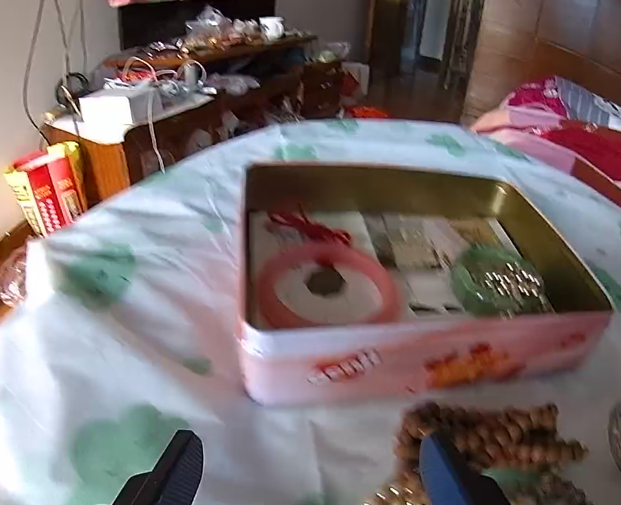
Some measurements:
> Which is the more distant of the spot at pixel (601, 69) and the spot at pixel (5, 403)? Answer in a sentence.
The spot at pixel (601, 69) sits farther back.
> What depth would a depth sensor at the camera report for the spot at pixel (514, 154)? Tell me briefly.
About 0.434 m from the camera.
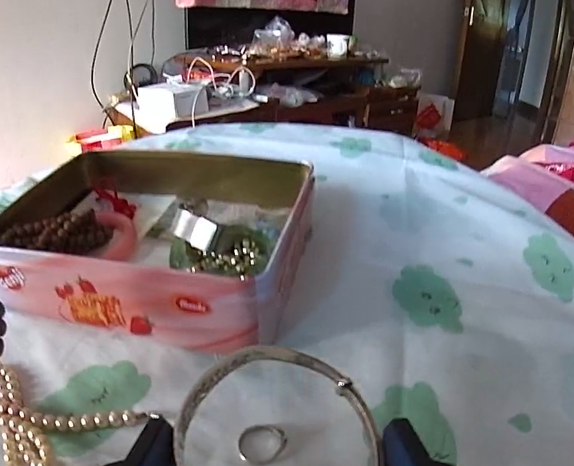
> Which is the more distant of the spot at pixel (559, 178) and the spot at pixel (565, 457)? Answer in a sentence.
The spot at pixel (559, 178) sits farther back.
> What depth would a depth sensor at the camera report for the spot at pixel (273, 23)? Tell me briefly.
About 1.535 m from the camera.
